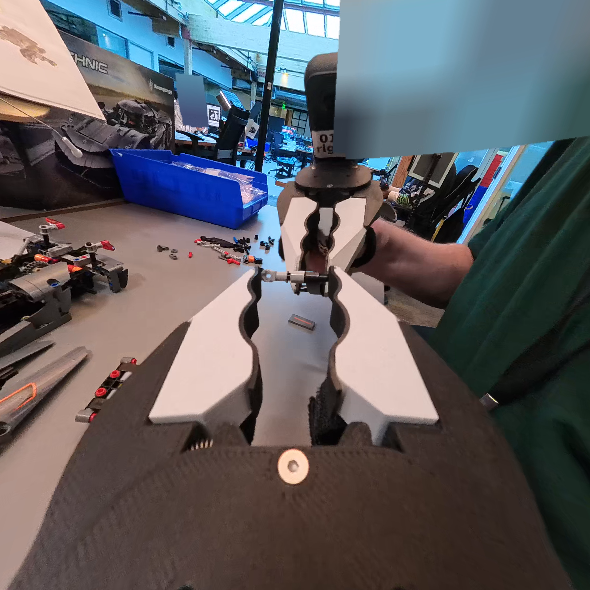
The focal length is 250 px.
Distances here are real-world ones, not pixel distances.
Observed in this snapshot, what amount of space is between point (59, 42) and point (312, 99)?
410mm

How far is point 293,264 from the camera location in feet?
0.577

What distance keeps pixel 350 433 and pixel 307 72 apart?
0.784 ft

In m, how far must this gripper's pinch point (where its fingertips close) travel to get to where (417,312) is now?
1.986

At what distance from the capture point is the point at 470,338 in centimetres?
23.9

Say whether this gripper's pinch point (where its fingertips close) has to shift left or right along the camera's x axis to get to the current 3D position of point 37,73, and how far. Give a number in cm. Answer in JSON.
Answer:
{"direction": "left", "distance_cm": 31.3}

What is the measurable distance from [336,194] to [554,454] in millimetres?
235

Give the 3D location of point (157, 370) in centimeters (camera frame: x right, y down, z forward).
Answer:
(-4.1, 2.2, 7.4)

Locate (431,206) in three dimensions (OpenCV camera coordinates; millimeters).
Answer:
(999, -645, 1814)

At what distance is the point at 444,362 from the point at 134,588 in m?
0.083

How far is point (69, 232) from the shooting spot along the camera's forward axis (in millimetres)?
391

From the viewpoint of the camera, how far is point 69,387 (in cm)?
19.0

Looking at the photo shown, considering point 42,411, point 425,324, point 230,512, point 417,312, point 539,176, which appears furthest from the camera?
point 417,312

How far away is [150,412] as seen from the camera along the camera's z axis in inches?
2.47

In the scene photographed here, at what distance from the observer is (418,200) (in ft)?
5.552

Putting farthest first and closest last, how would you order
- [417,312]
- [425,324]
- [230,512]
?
[417,312]
[425,324]
[230,512]

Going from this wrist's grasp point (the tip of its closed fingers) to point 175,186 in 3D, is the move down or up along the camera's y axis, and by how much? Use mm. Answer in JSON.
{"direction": "up", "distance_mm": 212}

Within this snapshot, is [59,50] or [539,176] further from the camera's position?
[59,50]

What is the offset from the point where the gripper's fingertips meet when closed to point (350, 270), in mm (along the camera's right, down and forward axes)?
(73, -17, 176)

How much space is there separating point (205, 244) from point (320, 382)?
0.331 meters

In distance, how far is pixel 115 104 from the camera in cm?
49.6

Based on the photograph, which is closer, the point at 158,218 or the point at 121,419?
the point at 121,419

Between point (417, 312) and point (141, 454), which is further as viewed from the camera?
point (417, 312)

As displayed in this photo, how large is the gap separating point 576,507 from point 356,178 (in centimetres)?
26.0

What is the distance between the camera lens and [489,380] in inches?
7.93

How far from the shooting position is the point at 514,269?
0.712 feet

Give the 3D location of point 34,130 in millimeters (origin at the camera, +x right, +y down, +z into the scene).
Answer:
(-408, -258, 388)
